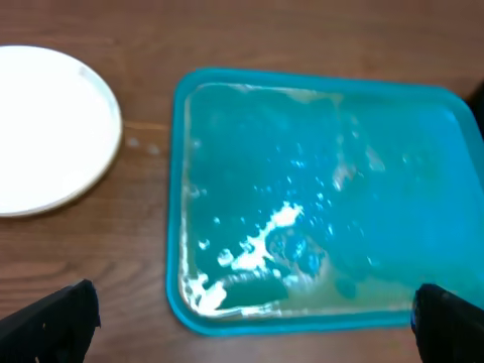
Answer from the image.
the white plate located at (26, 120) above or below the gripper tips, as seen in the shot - Above.
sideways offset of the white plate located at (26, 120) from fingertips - 0.243 m left.
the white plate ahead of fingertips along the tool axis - 0.267 m.
